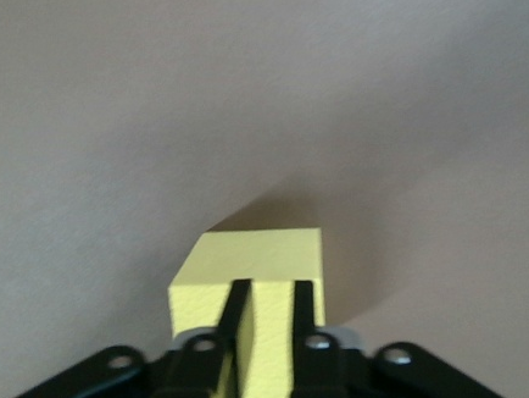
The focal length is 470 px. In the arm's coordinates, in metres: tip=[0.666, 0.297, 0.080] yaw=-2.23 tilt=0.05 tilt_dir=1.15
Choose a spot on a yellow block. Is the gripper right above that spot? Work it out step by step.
Yellow block: at (269, 256)
Going straight down, the gripper lands at: (280, 271)
Error right in the picture ≈ -0.006 m
Error up in the picture ≈ -0.001 m
Picture right, in the arm's axes = (cos(yaw), sin(yaw)) = (cos(-2.23), sin(-2.23)) = (-0.612, -0.790)
Picture up, in the arm's axes = (-sin(yaw), cos(yaw)) = (0.790, -0.612)
Move = error right × picture right + error up × picture up = -0.006 × (-0.612, -0.790) + (-0.001) × (0.790, -0.612) = (0.003, 0.005) m
New position = tip + move = (0.666, 0.297) + (0.003, 0.005) = (0.669, 0.302) m
Length of the move = √(0.003² + 0.005²) = 0.006 m
Lined up (within 0.02 m)? 0.006 < 0.02, so yes
